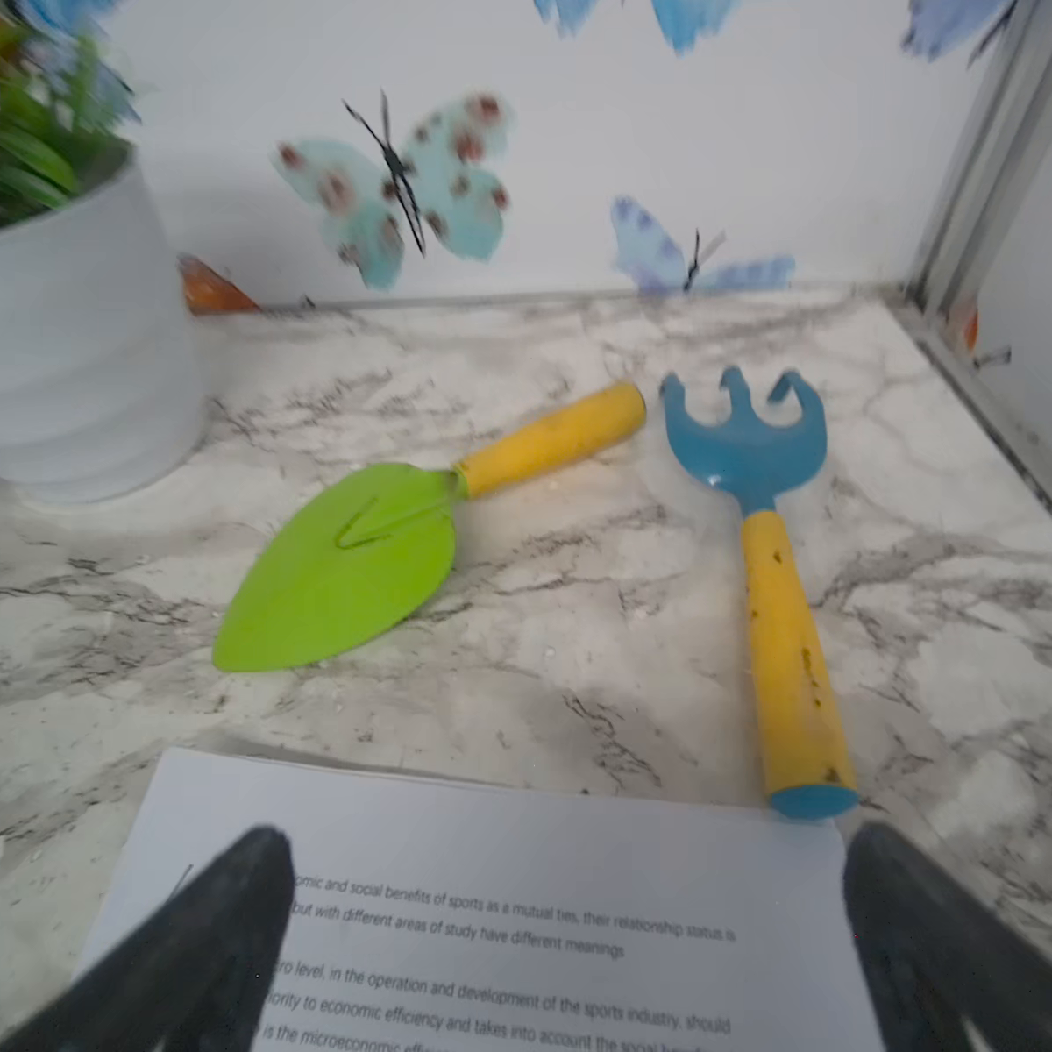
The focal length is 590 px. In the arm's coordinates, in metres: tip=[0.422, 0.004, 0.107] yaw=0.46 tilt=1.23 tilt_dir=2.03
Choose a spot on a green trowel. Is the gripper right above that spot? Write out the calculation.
Green trowel: pixel (344, 564)
Going straight down, the gripper lands at: (559, 969)
Error right in the picture: about -0.080 m
Error up in the picture: about 0.112 m
Picture right, in the arm's axes = (cos(yaw), sin(yaw)) = (cos(0.46), sin(0.46)) = (0.896, 0.444)
Picture up, in the arm's axes = (-sin(yaw), cos(yaw)) = (-0.444, 0.896)
Move = error right * picture right + error up * picture up = -0.080 * (0.896, 0.444) + 0.112 * (-0.444, 0.896) = (-0.121, 0.065) m
Goal = tip + move = (0.422, 0.004) + (-0.121, 0.065) = (0.301, 0.069) m
Length of the move = sqrt((-0.121)^2 + 0.065^2) = 0.137 m
Lined up (within 0.02 m)? 0.137 >= 0.02, so no
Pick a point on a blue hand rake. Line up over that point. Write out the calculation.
Blue hand rake: pixel (772, 564)
Going straight down, the gripper lands at: (559, 969)
Error right in the picture: about 0.077 m
Error up in the picture: about 0.107 m
Picture right, in the arm's axes = (cos(yaw), sin(yaw)) = (cos(0.46), sin(0.46)) = (0.896, 0.444)
Picture up, in the arm's axes = (-sin(yaw), cos(yaw)) = (-0.444, 0.896)
Move = error right * picture right + error up * picture up = 0.077 * (0.896, 0.444) + 0.107 * (-0.444, 0.896) = (0.021, 0.130) m
Goal = tip + move = (0.422, 0.004) + (0.021, 0.130) = (0.443, 0.134) m
Length of the move = sqrt(0.021^2 + 0.130^2) = 0.132 m
Lined up before moving (within 0.02 m)? 0.132 >= 0.02, so no
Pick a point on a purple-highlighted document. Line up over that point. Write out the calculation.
Purple-highlighted document: pixel (480, 910)
Going straight down, the gripper lands at: (559, 969)
Error right in the picture: about -0.022 m
Error up in the picture: about 0.013 m
Picture right, in the arm's axes = (cos(yaw), sin(yaw)) = (cos(0.46), sin(0.46)) = (0.896, 0.444)
Picture up, in the arm's axes = (-sin(yaw), cos(yaw)) = (-0.444, 0.896)
Move = error right * picture right + error up * picture up = -0.022 * (0.896, 0.444) + 0.013 * (-0.444, 0.896) = (-0.025, 0.002) m
Goal = tip + move = (0.422, 0.004) + (-0.025, 0.002) = (0.397, 0.006) m
Length of the move = sqrt((-0.025)^2 + 0.002^2) = 0.025 m
Lined up before moving (within 0.02 m)? 0.025 >= 0.02, so no
